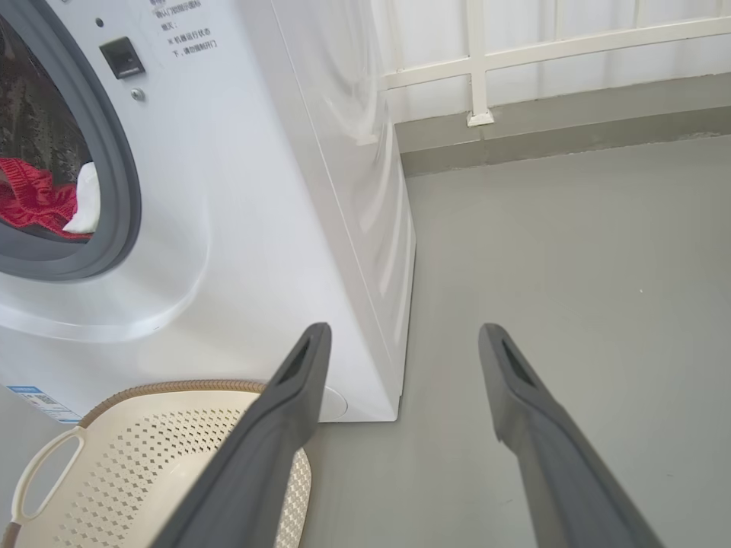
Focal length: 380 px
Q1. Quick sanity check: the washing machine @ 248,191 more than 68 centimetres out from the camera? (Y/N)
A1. N

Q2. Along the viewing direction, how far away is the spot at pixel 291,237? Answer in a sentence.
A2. It's roughly 29.6 centimetres from the lens.

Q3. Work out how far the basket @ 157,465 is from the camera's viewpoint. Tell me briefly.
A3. 52.4 centimetres, roughly.

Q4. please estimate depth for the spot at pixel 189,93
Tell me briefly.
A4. Maybe 23.3 centimetres.

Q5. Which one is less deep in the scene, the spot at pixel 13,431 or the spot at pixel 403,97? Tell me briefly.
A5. the spot at pixel 13,431

